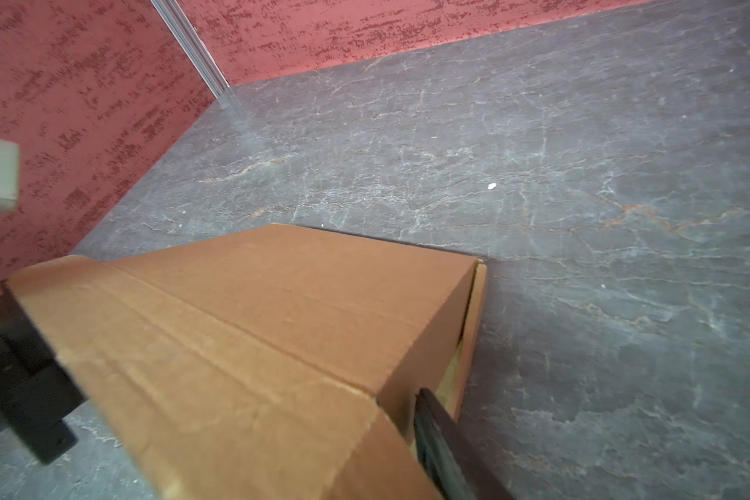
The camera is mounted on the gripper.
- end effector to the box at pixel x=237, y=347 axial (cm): 0.7
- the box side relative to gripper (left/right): left
